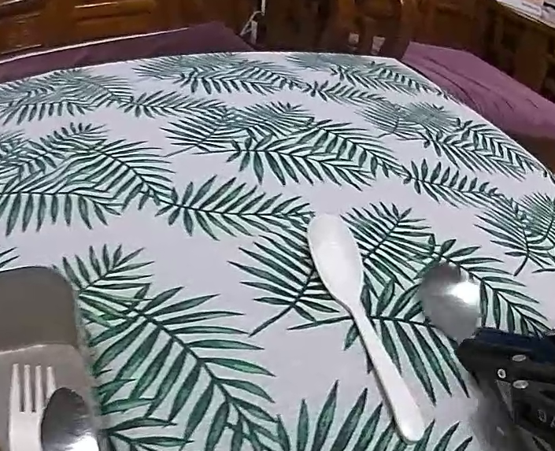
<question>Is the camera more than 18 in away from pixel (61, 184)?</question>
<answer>no</answer>
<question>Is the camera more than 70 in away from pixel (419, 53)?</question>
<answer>no</answer>
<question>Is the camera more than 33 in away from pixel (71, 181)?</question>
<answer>no</answer>
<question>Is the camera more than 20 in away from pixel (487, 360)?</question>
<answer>no</answer>
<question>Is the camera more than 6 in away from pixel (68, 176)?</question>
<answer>yes</answer>
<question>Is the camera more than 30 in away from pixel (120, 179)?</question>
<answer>no</answer>
